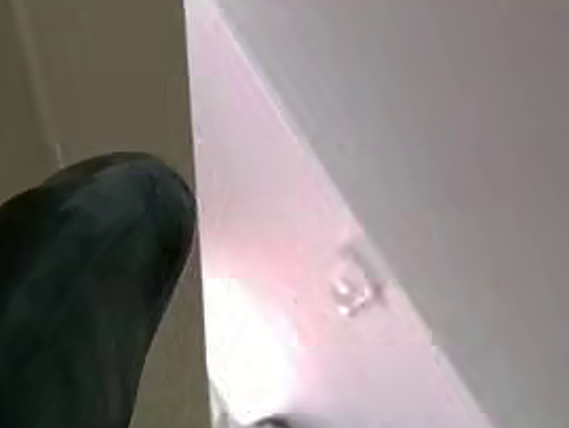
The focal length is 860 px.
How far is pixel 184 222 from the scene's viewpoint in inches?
4.15

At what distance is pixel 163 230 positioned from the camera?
0.313 ft

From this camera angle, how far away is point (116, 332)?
8.3cm

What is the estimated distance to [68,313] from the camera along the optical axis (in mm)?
74

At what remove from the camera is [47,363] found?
71mm
